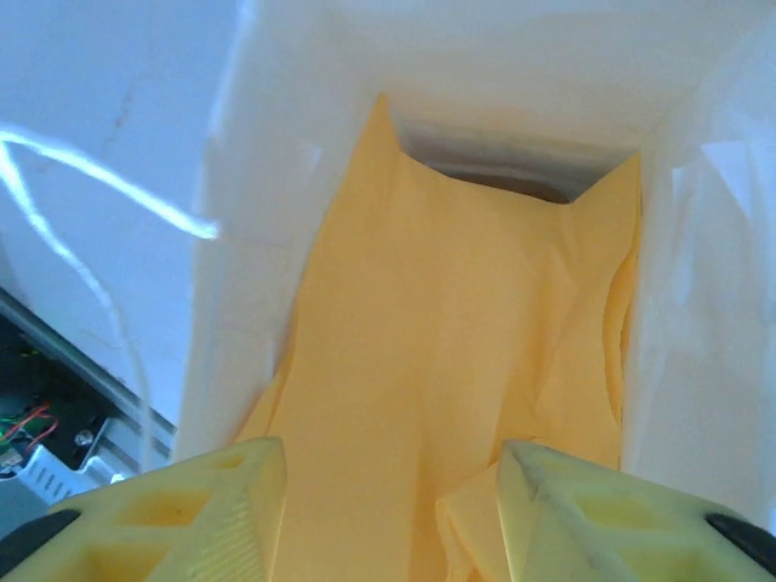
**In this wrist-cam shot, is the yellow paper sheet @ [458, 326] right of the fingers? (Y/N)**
Y

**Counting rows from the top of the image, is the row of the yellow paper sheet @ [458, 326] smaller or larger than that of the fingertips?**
smaller

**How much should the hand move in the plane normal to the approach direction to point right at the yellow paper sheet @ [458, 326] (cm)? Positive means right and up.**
(3.2, -4.5)

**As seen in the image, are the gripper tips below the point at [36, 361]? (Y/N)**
Y

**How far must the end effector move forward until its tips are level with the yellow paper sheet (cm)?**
12.7

